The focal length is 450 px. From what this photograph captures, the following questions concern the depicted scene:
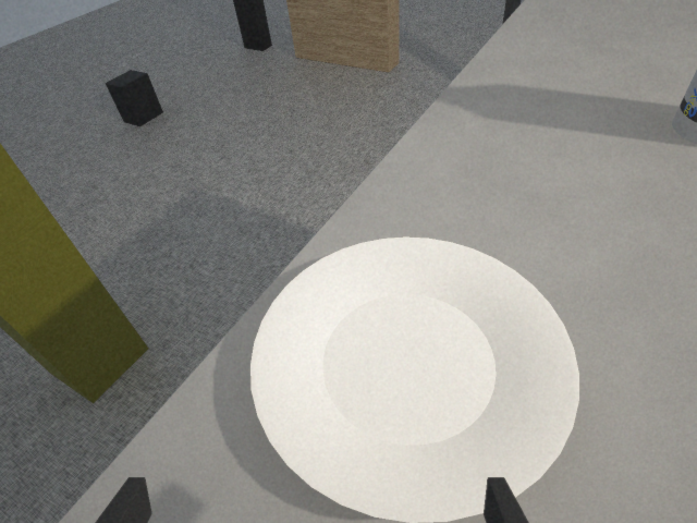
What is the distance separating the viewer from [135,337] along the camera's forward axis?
1.300m

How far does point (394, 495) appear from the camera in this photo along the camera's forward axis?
6.96 inches

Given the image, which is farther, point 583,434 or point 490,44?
point 490,44

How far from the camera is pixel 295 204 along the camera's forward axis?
1.801m

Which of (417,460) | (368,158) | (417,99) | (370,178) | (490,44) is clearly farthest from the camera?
(417,99)

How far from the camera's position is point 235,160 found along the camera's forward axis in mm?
2065

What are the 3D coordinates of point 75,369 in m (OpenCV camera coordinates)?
(-0.709, 0.281, 1.159)

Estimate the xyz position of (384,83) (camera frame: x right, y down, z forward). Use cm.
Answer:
(20.4, -99.6, 249.6)

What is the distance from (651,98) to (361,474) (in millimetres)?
415

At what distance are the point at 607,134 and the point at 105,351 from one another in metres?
1.275

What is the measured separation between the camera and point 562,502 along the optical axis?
0.602 feet

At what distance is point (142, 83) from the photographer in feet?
7.552

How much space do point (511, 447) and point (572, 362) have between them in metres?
0.051

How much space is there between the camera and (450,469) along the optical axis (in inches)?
7.31

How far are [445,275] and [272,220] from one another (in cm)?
153.1

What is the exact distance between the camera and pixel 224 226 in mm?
1742

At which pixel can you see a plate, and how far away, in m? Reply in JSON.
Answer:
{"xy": [414, 378], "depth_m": 0.223}

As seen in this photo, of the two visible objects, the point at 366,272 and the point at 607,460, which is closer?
the point at 607,460
